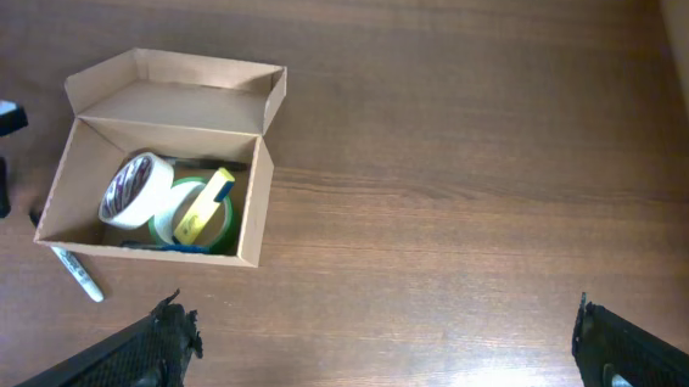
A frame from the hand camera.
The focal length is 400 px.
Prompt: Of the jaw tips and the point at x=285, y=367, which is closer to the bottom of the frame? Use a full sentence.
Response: The point at x=285, y=367 is nearer the bottom of the frame than the jaw tips.

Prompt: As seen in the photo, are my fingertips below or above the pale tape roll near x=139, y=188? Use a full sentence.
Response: The fingertips appear below the pale tape roll near x=139, y=188 in the photo.

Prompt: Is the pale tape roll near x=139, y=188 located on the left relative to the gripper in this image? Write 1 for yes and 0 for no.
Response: 1

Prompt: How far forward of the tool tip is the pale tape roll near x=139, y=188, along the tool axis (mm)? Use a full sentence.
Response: Only counting the approach direction, the pale tape roll near x=139, y=188 is forward of the fingertip plane by 317 millimeters.

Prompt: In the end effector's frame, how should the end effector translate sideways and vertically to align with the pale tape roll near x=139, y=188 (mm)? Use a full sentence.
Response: Aligning the claw with the pale tape roll near x=139, y=188 in the gripper frame takes 274 millimeters to the left and 116 millimeters down.

